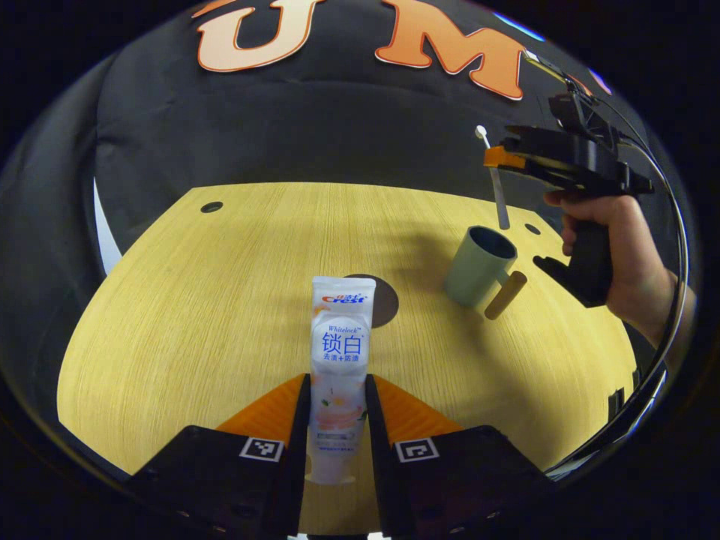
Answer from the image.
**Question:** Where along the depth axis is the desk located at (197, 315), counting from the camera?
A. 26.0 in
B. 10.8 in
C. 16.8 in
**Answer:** B.

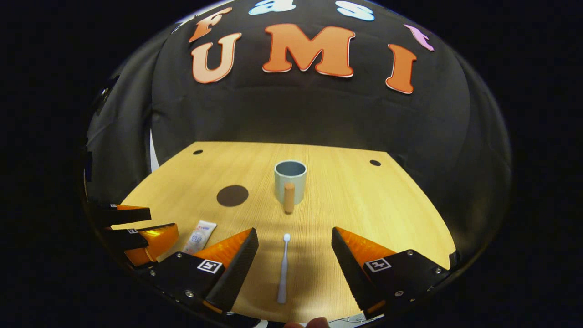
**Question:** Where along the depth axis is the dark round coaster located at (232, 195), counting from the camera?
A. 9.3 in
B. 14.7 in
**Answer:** B.

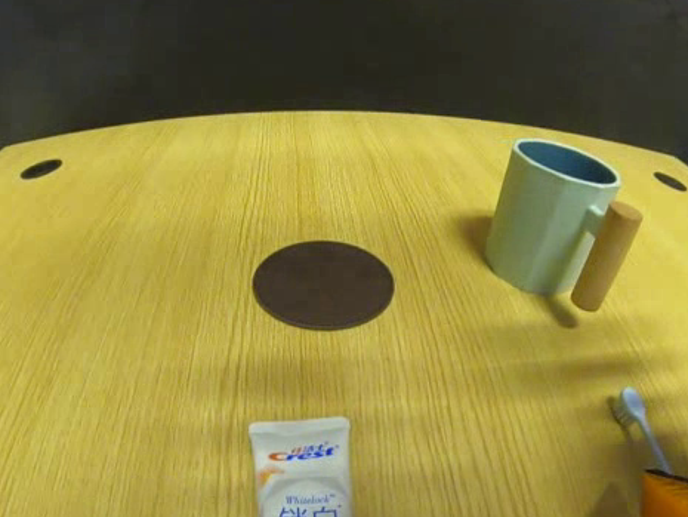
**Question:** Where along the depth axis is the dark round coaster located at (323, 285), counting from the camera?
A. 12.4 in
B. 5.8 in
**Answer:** A.

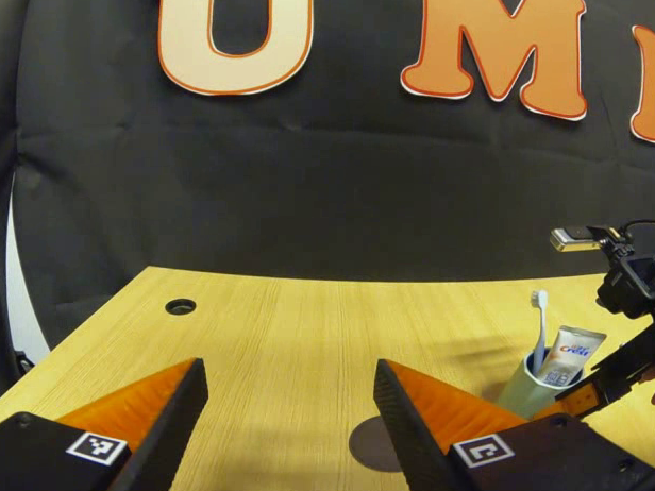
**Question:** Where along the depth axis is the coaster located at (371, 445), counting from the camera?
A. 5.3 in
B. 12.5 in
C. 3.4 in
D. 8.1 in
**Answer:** B.

